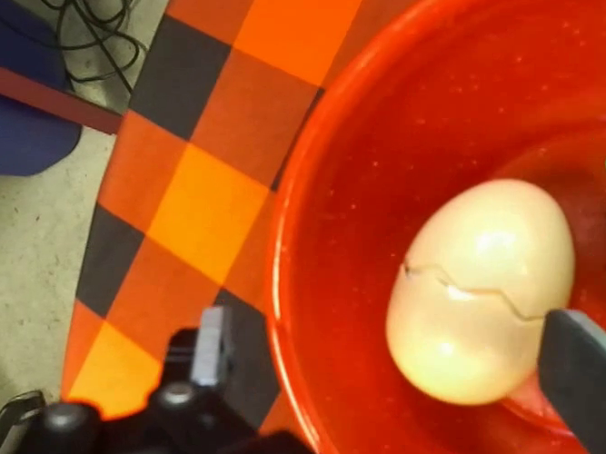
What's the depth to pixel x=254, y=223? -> 26.1 centimeters
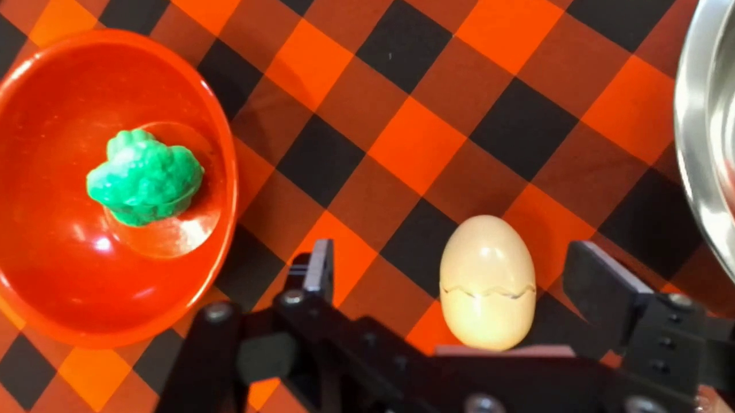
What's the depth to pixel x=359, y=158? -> 24.8 centimeters
